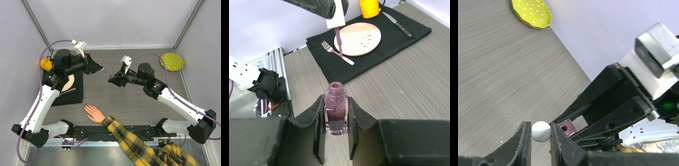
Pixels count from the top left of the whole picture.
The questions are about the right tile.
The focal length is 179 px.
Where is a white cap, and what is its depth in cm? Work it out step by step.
Location: (540, 131)
Edges: (541, 121), (541, 142)
Apparent size = 142 − 121 = 21 px
Real size ≈ 1.8 cm
Depth = focal length × real size / apparent size = 179 × 1.8 / 21 = 15.3 cm
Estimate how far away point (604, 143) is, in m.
0.570
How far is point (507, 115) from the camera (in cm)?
54.1
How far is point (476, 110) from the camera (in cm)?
49.6
